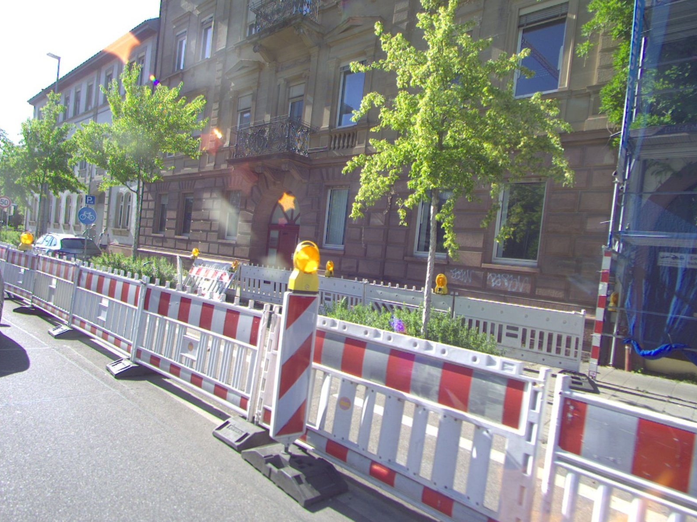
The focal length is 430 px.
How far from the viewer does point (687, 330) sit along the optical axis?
21.4 ft

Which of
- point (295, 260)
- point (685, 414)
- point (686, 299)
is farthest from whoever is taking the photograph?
point (295, 260)

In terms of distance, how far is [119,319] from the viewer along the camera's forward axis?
17.7 ft

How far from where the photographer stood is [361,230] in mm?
12345

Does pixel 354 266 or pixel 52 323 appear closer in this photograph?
pixel 52 323

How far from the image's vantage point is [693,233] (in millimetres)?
8057

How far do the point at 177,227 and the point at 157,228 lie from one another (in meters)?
2.22

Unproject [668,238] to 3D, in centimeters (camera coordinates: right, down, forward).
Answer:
(481, -32, 679)

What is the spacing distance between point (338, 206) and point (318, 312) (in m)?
10.7

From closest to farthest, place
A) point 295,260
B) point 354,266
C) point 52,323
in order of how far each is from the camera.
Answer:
1. point 52,323
2. point 354,266
3. point 295,260

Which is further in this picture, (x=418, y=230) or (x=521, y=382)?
(x=418, y=230)

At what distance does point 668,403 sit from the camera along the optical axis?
6.34m

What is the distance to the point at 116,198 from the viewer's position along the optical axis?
961 inches

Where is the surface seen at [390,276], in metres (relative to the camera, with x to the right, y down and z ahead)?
(1.11, 0.39, 11.67)

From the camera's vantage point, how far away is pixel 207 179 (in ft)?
58.4

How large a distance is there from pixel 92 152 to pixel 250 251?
5.92m

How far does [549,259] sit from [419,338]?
401 cm

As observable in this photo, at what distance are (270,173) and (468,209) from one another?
688 cm

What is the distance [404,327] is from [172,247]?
1578 cm

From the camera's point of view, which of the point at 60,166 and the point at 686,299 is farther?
the point at 60,166

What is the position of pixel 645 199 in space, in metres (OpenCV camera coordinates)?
(5.50, -1.09, 8.35)

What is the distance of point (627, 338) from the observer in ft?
27.0

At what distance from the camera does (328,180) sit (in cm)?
1332
